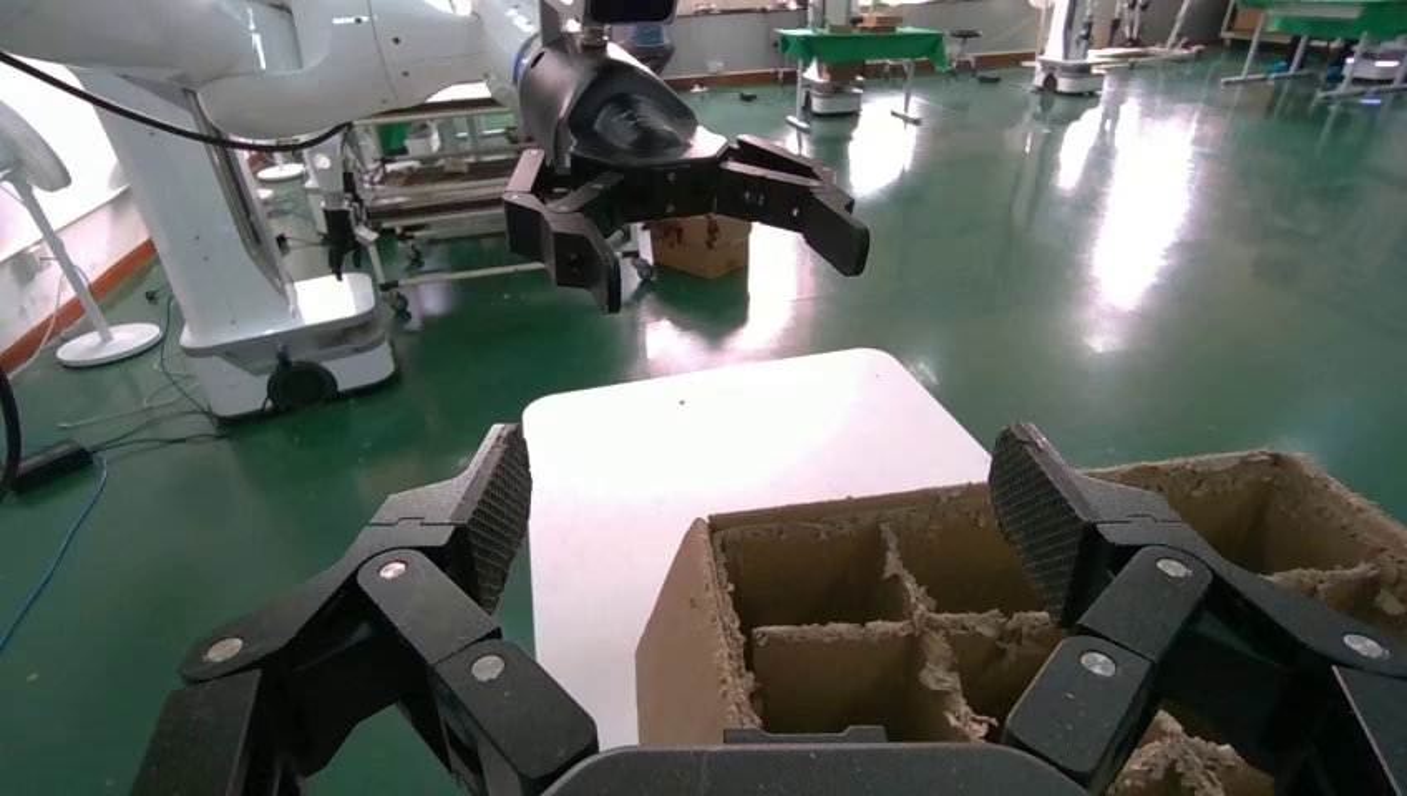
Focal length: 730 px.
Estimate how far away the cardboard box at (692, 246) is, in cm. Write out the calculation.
Actual span ≈ 44.0 cm
Edges: (654, 246), (747, 246)
Span in the image = 747 − 654 = 93 px
Depth = focal length × actual span / span in the image = 730 × 44.0 / 93 = 345.4 cm
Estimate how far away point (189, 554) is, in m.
1.939
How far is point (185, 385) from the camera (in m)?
2.694
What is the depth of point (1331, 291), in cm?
296.8
